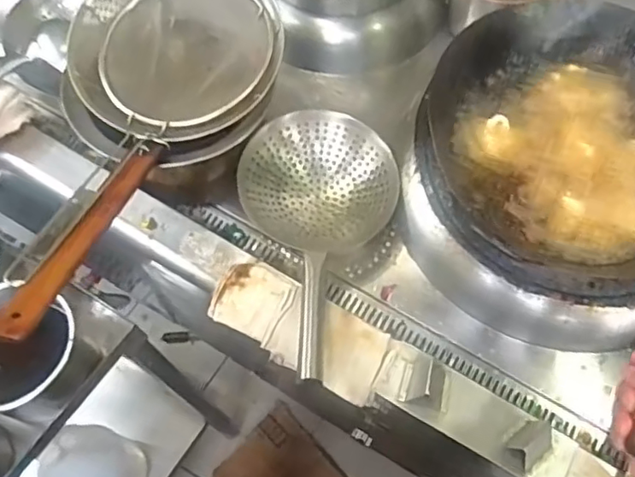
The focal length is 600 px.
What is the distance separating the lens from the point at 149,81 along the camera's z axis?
882 millimetres

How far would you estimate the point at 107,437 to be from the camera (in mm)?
1151

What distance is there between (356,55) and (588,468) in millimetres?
791

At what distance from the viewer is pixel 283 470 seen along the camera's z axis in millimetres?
1500

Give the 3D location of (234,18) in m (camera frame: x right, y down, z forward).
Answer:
(-0.119, -0.326, 0.917)

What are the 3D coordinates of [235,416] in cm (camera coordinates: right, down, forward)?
(-21.1, 47.5, 159.4)

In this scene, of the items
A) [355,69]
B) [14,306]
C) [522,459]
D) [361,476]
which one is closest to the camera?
[14,306]

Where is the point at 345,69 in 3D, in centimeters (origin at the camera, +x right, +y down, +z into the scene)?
(5.7, -31.3, 112.2)

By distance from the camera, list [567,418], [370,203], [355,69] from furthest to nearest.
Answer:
[355,69]
[370,203]
[567,418]

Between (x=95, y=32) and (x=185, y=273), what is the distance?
0.370 metres

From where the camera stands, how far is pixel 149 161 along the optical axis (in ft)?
2.616

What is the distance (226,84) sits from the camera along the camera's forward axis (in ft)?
2.818

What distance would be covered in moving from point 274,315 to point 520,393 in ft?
1.192

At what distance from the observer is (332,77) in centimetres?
113.1

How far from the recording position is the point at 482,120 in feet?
2.681

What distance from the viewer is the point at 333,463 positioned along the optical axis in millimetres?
1479

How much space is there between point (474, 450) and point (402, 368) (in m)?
0.135

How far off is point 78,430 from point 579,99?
3.370 ft

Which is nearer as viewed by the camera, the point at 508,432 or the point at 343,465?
the point at 508,432

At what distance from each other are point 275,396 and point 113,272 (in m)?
0.592

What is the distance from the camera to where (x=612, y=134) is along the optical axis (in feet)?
2.576

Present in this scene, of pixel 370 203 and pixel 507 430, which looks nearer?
pixel 507 430

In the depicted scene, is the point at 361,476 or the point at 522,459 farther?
the point at 361,476
